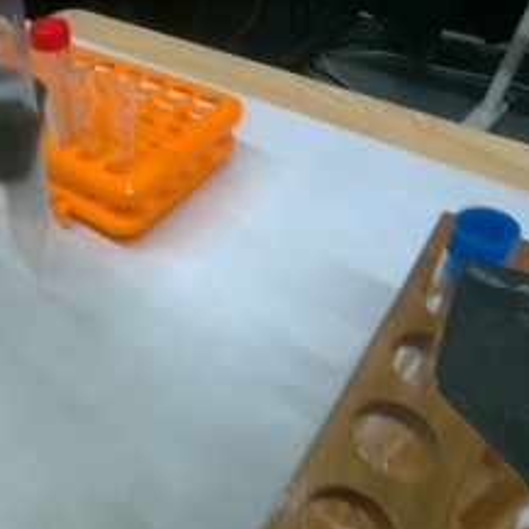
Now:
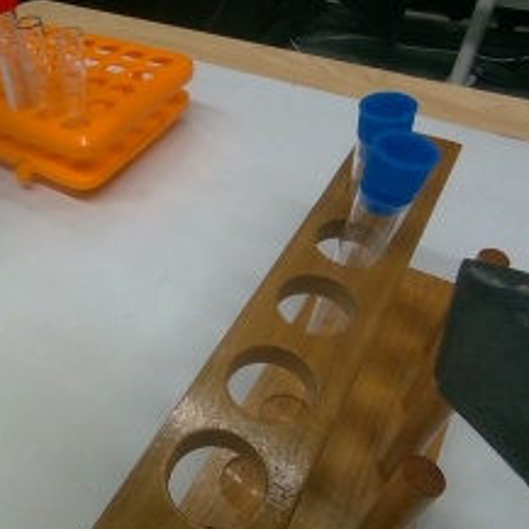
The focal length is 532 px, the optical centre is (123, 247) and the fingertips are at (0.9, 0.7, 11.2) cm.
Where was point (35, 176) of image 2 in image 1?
[72, 215]
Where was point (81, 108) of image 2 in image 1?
[127, 150]
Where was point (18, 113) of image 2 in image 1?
[59, 150]
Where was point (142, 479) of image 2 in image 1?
out of view
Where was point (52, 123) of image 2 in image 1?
[96, 164]
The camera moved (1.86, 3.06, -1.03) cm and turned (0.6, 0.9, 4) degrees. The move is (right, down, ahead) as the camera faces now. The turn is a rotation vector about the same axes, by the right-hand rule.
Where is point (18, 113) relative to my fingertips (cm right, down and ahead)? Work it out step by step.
Same point in image 1: (59, 150)
Lens distortion: small
Corrected for the turn = (59, 150) rotated by (-0.6, -0.9, -4) degrees = (44, 161)
Shift in y = 161 − 113 = 48 px
Pixels from centre = 161 − 247 = -86 px
Depth = (focal length × move down − pixels from centre × move ahead) ÷ shift = (532 × 3.06 − (-86) × (-1.03)) ÷ 48 = (1627.92 − 88.58) ÷ 48 = 1539.34 ÷ 48 = 32.1 cm
Right of the camera = (x − centre x) × depth ÷ focal length = (18 − 123) × 32.1 ÷ 532 = -6.3 cm
Down from the camera = (y − centre y) × depth ÷ focal length = (113 − 247) × 32.1 ÷ 532 = -8.1 cm
From the fingertips = (right, down, depth) − fingertips = (-6.3, -8.1, 32.1) − (0.9, 0.7, 11.2) = (-7.2, -8.8, 20.9) cm
If I closed now, would that point be between the fingertips? no
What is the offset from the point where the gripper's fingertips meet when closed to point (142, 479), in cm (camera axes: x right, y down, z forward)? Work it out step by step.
Same point in image 1: out of view, so can't triangulate
Estimated depth ≈ 12.1 cm
Right of the camera = (x − centre x) × depth ÷ focal length = (142 − 123) × 12.1 ÷ 532 = 0.4 cm
Down from the camera = (y − centre y) × depth ÷ focal length = (479 − 247) × 12.1 ÷ 532 = 5.3 cm
From the fingertips = (right, down, depth) − fingertips = (0.4, 5.3, 12.1) − (0.9, 0.7, 11.2) = (-0.5, 4.6, 0.9) cm
If I closed now, would that point be between the fingertips? no
